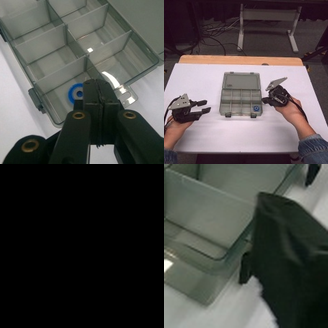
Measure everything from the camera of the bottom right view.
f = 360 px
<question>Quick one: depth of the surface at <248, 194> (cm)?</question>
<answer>26.3 centimetres</answer>
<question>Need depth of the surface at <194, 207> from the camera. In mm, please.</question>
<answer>222 millimetres</answer>
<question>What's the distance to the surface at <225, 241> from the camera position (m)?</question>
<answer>0.230 metres</answer>
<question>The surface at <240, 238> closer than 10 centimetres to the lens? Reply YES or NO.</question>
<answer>NO</answer>
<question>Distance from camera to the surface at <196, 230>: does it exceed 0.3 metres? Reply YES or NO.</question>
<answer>NO</answer>
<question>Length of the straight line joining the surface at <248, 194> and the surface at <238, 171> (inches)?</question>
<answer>0.8 inches</answer>
